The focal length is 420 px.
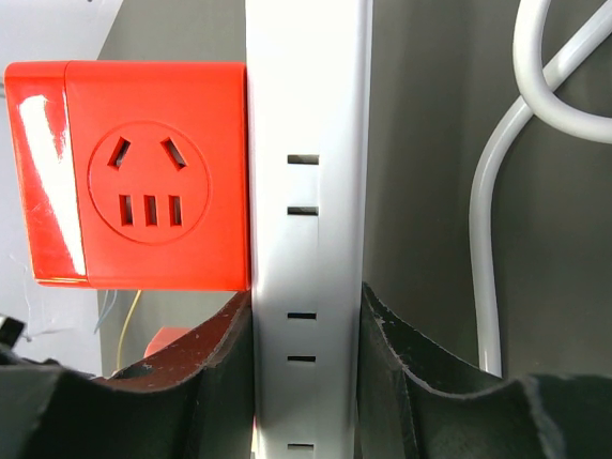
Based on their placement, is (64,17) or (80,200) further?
(64,17)

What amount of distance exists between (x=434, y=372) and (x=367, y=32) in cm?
7.6

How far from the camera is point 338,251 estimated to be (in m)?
0.108

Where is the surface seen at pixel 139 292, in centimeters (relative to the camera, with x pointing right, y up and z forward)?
(-21.3, -8.1, 54.2)

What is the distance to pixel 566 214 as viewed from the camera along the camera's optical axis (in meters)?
0.127

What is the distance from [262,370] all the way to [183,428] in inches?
2.48

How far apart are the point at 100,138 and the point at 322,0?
0.205 feet

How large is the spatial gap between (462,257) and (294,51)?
101mm

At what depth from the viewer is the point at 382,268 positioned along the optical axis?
0.192 m

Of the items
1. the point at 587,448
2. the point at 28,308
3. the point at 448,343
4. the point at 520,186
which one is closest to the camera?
the point at 587,448

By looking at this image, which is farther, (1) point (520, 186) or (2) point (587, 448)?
(1) point (520, 186)

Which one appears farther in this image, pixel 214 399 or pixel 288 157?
pixel 288 157

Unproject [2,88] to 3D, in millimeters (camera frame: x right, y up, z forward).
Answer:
(-561, 261, 788)

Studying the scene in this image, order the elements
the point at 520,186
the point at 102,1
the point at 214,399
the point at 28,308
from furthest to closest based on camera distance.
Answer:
the point at 28,308 > the point at 102,1 > the point at 520,186 > the point at 214,399

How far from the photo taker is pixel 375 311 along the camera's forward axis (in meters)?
0.115

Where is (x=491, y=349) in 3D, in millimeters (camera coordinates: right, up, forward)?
(66, -42, 145)

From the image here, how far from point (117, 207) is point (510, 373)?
13.7cm

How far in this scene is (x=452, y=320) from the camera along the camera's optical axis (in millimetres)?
162

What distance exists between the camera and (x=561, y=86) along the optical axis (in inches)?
4.98

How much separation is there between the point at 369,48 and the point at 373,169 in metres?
0.098

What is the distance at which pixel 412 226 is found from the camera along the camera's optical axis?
177 mm

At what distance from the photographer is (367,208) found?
0.200 meters

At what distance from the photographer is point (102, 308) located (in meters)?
0.771
